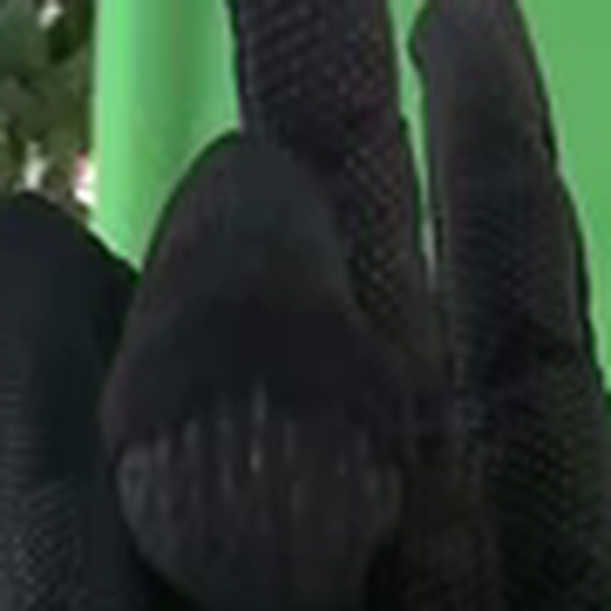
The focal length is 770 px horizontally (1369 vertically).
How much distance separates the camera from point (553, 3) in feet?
3.257

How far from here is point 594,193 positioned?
973mm

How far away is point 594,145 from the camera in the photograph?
0.974 meters

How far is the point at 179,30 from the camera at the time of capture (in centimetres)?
123.8

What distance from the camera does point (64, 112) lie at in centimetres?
283.7
